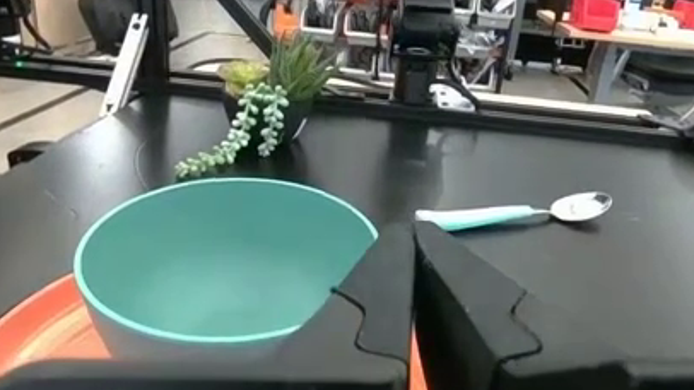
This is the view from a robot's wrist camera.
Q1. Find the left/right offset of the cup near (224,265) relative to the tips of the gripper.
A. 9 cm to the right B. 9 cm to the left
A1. B.

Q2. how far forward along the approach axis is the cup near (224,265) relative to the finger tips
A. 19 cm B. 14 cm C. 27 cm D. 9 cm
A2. A.

